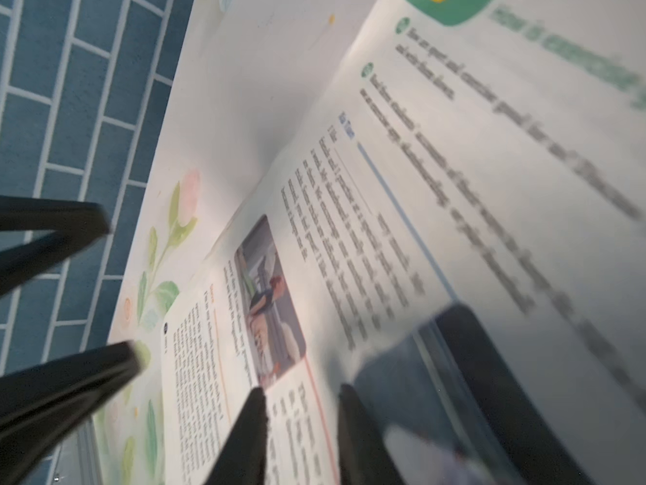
End effector frame, image vertical: up or down toward the page? Answer: up
what sideways move puts the gripper in line with the page? Answer: right: 5.1 cm
how far do I still have to push forward to be even with the page Answer: approx. 1.1 cm
